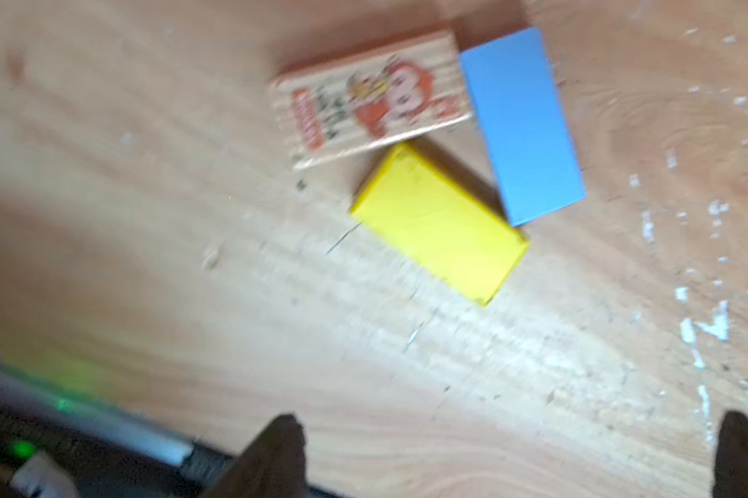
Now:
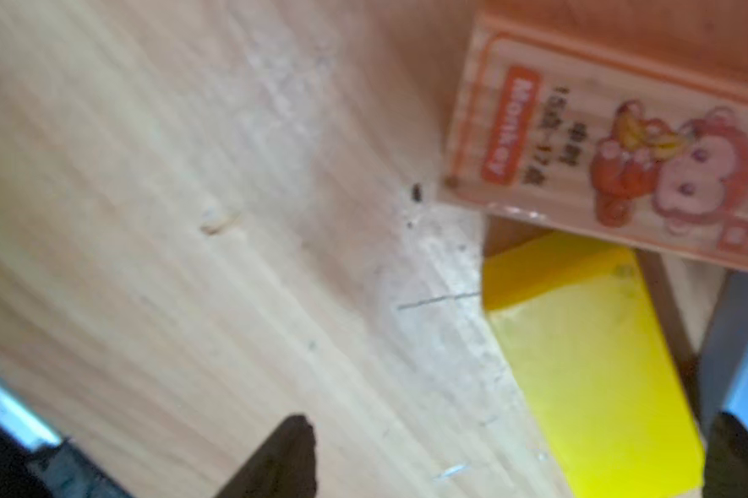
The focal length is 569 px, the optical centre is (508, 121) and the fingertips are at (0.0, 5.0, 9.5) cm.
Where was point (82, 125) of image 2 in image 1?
[126, 244]
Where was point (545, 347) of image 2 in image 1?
[392, 217]
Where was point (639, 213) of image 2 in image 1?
[389, 123]
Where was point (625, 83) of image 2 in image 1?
[345, 70]
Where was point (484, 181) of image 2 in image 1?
[310, 150]
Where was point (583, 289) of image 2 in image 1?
[389, 176]
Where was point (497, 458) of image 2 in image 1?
[433, 314]
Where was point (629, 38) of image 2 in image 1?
[347, 51]
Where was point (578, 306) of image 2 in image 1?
[393, 187]
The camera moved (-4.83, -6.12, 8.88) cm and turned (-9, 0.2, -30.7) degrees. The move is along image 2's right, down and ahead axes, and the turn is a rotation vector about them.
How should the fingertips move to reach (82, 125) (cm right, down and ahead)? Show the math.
In image 1: (126, 244)
Lens distortion: small
Without the rotation = (126, 244) rotated by (9, -0.2, 30.7) degrees = (135, -56)
Parallax in y = -56 − 125 = -181 px
Pixels from centre = -56 − 121 = -177 px
Depth = (focal length × move down − pixels from centre × move ahead) ÷ parallax = (569 × (-6.12) − (-177) × 8.88) ÷ (-181) = (-3482.28 − (-1571.76)) ÷ (-181) = -1910.52 ÷ (-181) = 10.6 cm
Right of the camera = (x − centre x) × depth ÷ focal length = (82 − 508) × 10.6 ÷ 569 = -7.9 cm
Down from the camera = (y − centre y) × depth ÷ focal length = (125 − 121) × 10.6 ÷ 569 = 0.1 cm
From the fingertips = (right, down, depth) − fingertips = (-7.9, 0.1, 10.6) − (0.0, 5.0, 9.5) = (-7.9, -4.9, 1.1) cm
Between the fingers? no
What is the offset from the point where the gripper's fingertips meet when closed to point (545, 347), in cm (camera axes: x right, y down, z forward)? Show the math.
In image 1: (392, 217)
Lens distortion: small
Without the rotation = (392, 217) rotated by (9, -0.2, 30.7) degrees = (381, 58)
Parallax in y = 58 − 347 = -289 px
Pixels from centre = 58 − 121 = -63 px
Depth = (focal length × move down − pixels from centre × move ahead) ÷ parallax = (569 × (-6.12) − (-63) × 8.88) ÷ (-289) = (-3482.28 − (-559.44)) ÷ (-289) = -2922.84 ÷ (-289) = 10.1 cm
Right of the camera ≈ 0.6 cm
Down from the camera ≈ 3.8 cm
From the fingertips = (right, down, depth) − fingertips = (0.6, 3.8, 10.1) − (0.0, 5.0, 9.5) = (0.6, -1.2, 0.6) cm
Between the fingers? maybe
